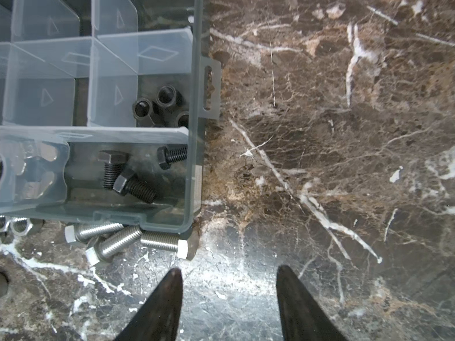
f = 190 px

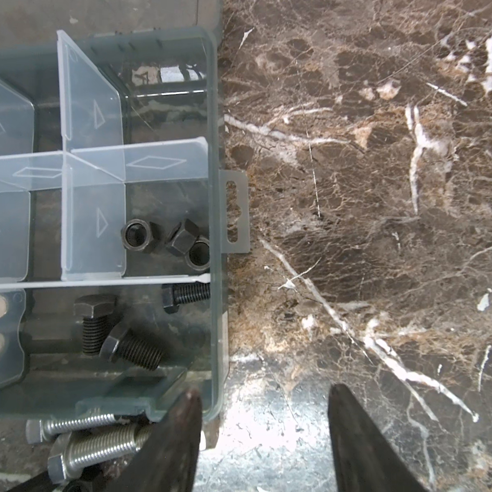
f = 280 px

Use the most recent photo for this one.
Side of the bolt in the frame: left.
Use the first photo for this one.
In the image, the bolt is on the left.
